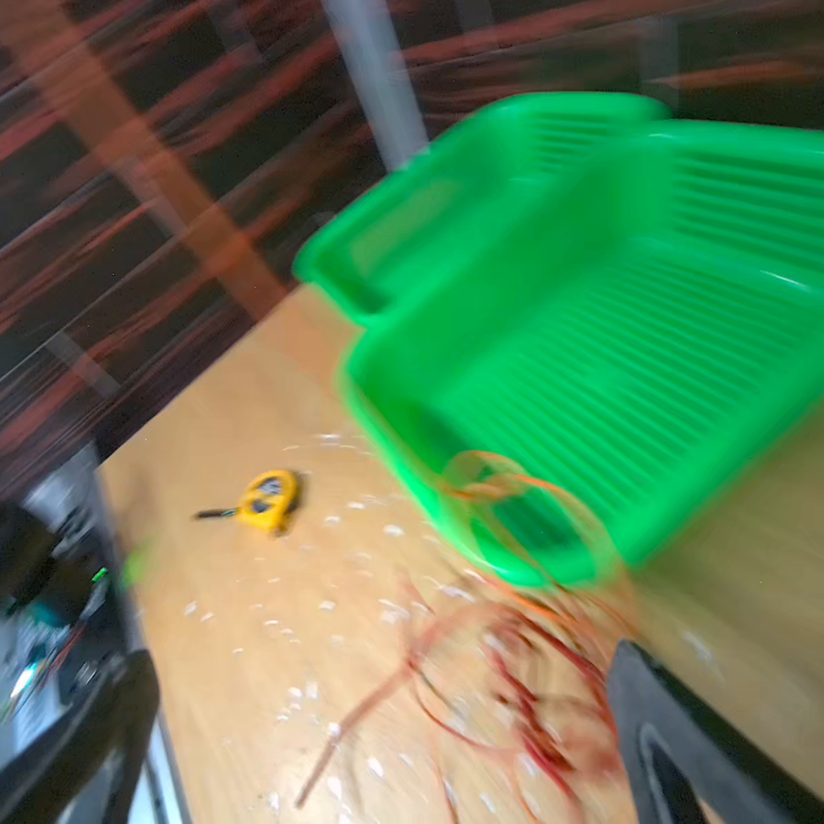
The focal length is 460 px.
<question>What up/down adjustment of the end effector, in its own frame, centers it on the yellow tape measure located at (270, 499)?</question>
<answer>Down by 192 mm.</answer>
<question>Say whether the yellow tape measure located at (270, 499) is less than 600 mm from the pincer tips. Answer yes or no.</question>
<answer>Yes.</answer>
